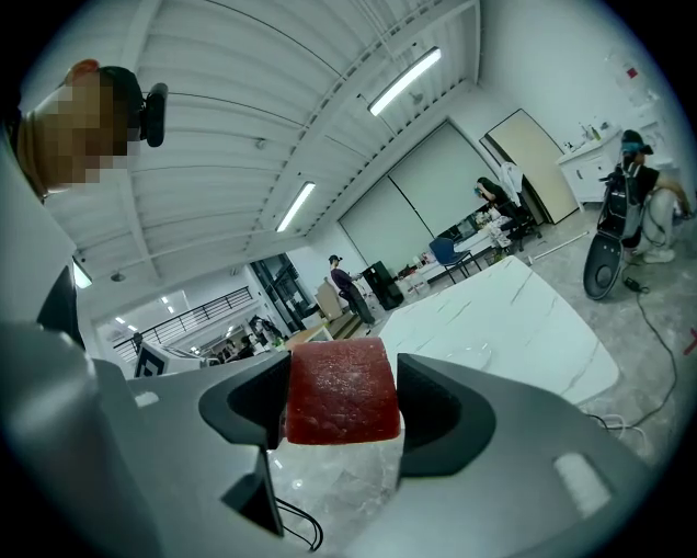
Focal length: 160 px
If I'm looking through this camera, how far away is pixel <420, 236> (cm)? 364.0 cm
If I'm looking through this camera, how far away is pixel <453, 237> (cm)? 329.6 cm
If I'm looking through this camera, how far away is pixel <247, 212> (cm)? 246.7 cm
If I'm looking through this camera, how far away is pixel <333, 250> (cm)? 469.2 cm
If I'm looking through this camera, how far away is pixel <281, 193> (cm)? 243.1 cm
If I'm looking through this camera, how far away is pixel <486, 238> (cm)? 271.2 cm
